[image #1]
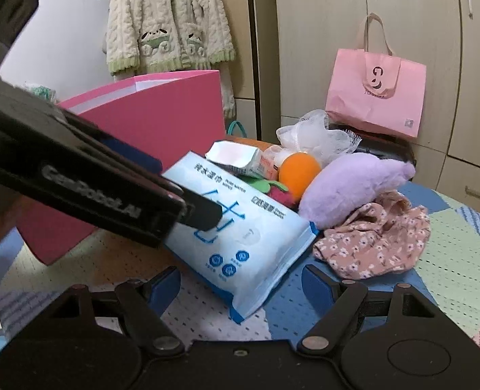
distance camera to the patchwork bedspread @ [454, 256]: 15.9 cm.
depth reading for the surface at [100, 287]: 16.1 cm.
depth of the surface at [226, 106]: 124.8 cm.
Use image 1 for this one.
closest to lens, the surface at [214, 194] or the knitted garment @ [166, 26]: The surface at [214, 194].
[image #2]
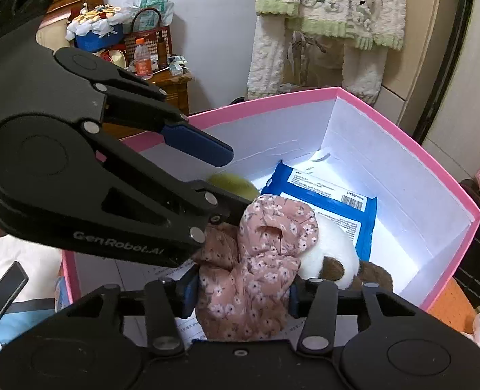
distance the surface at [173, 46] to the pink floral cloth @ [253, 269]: 133.5 cm.
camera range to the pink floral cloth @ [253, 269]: 11.1 cm.
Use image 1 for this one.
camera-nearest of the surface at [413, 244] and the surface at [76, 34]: The surface at [413, 244].
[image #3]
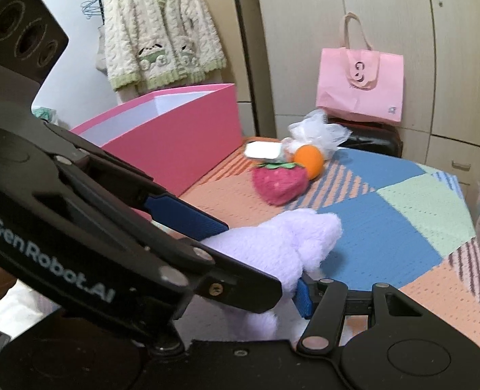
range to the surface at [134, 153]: 25.2 cm.
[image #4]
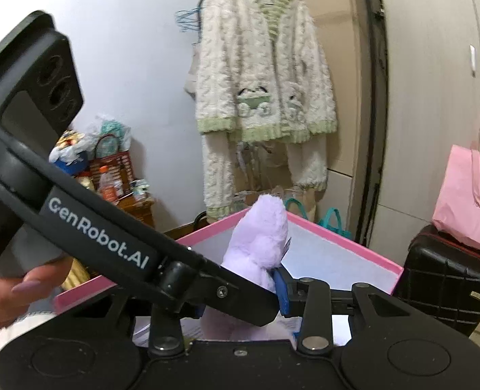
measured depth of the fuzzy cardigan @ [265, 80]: 81.4 cm.
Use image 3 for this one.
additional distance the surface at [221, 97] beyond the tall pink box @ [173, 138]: 6.5 cm.
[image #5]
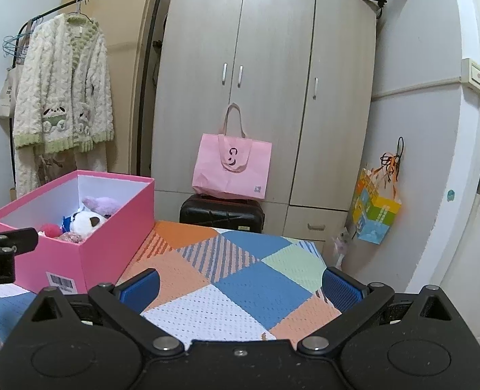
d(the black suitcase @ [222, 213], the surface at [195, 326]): 76.3 cm.
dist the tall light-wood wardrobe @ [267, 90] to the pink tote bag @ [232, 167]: 40.8 cm.
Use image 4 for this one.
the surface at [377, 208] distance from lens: 89.7 cm.
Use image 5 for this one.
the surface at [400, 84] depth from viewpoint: 87.5 cm.
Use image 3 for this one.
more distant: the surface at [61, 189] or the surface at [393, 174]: The surface at [393, 174].
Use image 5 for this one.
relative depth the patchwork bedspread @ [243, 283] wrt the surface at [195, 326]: 10.5 cm.
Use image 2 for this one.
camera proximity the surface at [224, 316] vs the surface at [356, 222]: The surface at [224, 316].
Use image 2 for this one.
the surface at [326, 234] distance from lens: 17.1 cm.
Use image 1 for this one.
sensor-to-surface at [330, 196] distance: 17.1 cm.
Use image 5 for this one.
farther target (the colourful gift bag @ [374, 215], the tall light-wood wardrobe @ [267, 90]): The tall light-wood wardrobe.
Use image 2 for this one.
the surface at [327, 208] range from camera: 25.3 cm.
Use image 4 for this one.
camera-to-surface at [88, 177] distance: 103.1 cm.
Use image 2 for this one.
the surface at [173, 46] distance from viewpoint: 111.5 cm.
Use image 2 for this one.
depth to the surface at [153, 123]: 15.1 cm.
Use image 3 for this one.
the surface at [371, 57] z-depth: 72.2 cm.
